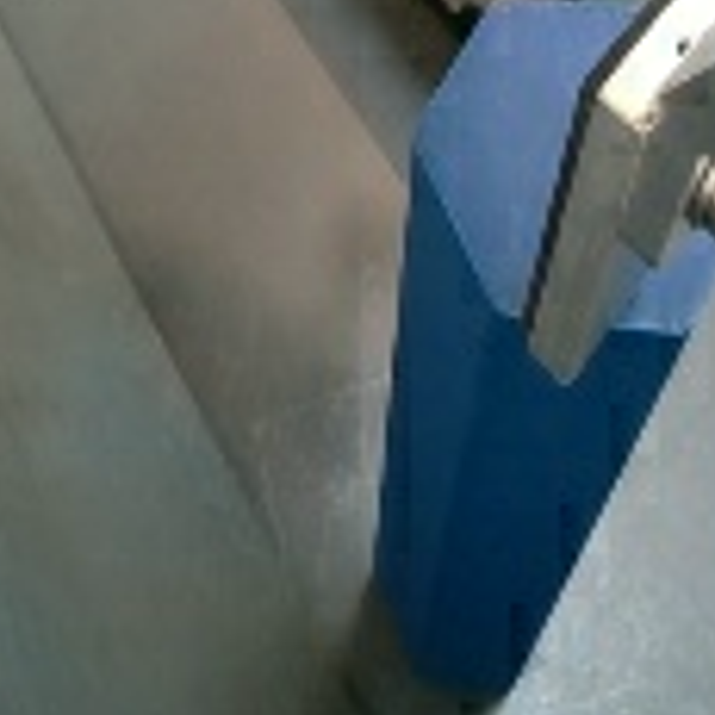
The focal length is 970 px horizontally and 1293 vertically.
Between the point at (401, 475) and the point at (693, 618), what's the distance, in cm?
Straight line: 10.9 cm.
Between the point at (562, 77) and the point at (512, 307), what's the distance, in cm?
Straight line: 3.1 cm.
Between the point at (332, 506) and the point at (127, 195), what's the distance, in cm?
Straight line: 10.6 cm.
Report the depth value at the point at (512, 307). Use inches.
Estimated at 5.3 in.
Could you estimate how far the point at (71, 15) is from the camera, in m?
The camera is 0.343 m from the point at (71, 15).
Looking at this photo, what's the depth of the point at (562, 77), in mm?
I'd say 148 mm.
